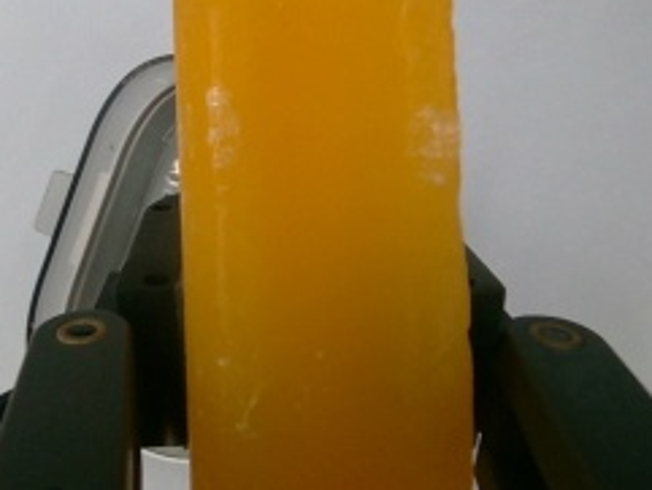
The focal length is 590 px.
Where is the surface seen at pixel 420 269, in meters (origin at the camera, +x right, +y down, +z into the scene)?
(0.011, 0.003, 0.075)

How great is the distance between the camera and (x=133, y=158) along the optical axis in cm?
19.4

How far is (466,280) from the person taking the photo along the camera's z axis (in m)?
0.08

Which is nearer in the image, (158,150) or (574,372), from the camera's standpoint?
(574,372)

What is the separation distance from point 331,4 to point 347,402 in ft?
0.16

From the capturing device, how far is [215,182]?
7.2cm

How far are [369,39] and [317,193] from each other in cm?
2.0

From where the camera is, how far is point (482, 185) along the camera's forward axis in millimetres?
235

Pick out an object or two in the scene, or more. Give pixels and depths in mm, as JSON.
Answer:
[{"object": "yellow-orange block", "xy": [323, 269], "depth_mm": 73}]

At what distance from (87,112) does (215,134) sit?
0.657 feet

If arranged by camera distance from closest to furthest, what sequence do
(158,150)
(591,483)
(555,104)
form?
1. (591,483)
2. (158,150)
3. (555,104)

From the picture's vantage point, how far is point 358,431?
0.07 meters

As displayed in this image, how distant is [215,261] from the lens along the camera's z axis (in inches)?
2.82

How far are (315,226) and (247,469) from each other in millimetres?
31

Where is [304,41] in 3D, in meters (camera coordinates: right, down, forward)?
(-0.003, -0.025, 0.073)

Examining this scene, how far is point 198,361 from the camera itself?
0.07 metres

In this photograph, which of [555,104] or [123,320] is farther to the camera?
[555,104]

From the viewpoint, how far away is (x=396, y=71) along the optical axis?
75 millimetres
